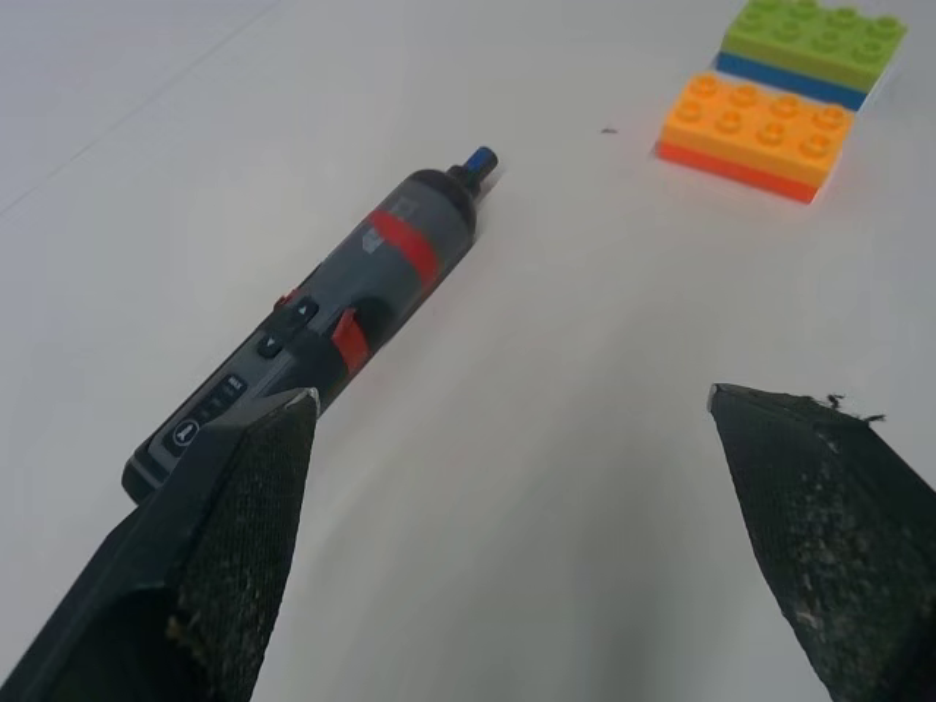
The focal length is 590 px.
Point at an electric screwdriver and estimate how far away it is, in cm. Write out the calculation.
Location: (326, 328)
Opposite edges: (283, 297), (358, 369)
Size in the image = √((358 − 283)² + (369 − 297)²) = 104 px
True size ≈ 3.3 cm
Depth = focal length × true size ÷ size in the image = 590 × 3.3 ÷ 104 = 18.7 cm
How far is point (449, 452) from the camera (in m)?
0.18
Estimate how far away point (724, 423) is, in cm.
9.8
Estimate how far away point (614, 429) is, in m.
0.18
